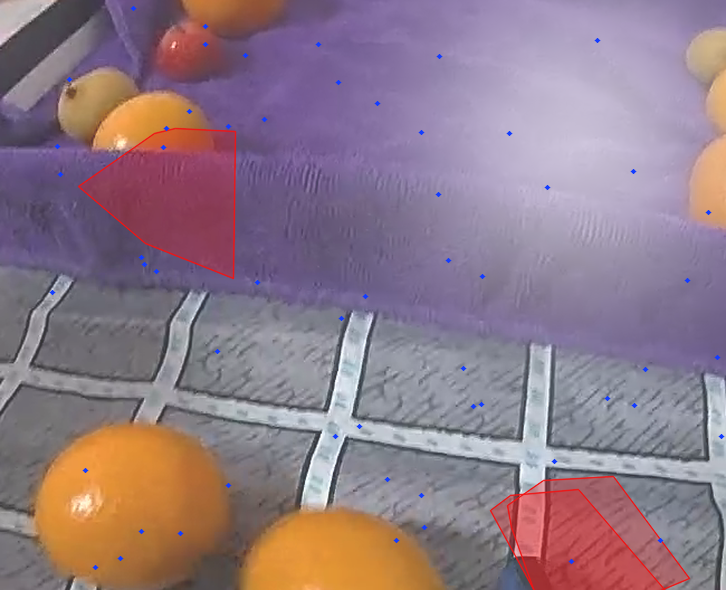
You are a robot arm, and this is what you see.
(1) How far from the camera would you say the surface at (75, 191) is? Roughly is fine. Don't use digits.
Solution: six inches
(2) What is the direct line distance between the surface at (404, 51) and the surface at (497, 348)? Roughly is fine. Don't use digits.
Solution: five inches
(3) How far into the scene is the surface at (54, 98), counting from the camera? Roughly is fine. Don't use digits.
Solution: nine inches
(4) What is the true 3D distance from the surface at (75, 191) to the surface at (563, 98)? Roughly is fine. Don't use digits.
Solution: six inches
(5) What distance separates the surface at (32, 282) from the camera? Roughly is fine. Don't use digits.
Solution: seven inches
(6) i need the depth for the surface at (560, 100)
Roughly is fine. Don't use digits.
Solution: nine inches
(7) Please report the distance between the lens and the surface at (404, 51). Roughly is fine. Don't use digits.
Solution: ten inches
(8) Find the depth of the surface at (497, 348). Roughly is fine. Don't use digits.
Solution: six inches
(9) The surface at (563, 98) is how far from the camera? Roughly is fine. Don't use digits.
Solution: nine inches
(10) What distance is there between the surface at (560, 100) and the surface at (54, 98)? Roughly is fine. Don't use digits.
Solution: seven inches
